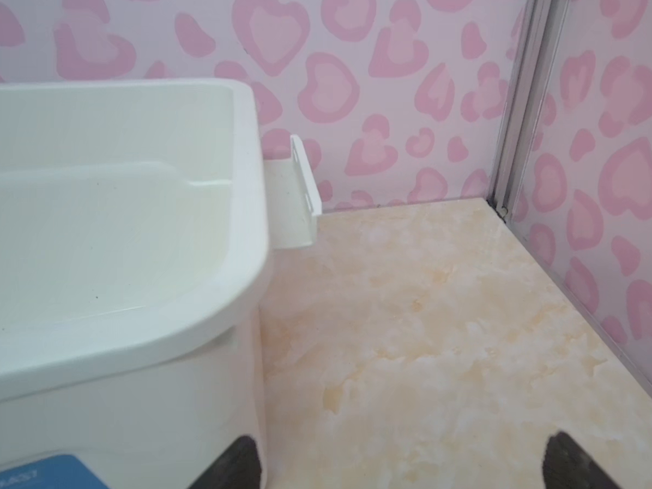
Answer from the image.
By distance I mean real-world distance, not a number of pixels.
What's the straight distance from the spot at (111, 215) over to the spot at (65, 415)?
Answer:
Close to 21.9 cm.
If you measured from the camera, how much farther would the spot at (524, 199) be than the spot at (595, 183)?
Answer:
About 12.9 cm.
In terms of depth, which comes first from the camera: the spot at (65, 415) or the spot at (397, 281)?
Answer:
Going with the spot at (65, 415).
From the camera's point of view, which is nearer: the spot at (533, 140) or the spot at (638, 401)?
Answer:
Closer: the spot at (638, 401)
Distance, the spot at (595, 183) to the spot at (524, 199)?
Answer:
I get 12.9 cm.
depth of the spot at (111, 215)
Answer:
Maybe 31.5 cm.
